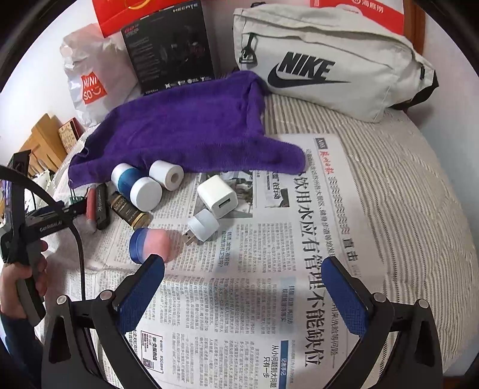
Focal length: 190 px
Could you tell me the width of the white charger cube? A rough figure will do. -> About 3cm
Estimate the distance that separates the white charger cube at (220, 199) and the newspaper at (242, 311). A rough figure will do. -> About 10cm
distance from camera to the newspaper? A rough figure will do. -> About 13cm
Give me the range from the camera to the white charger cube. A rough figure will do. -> About 16cm
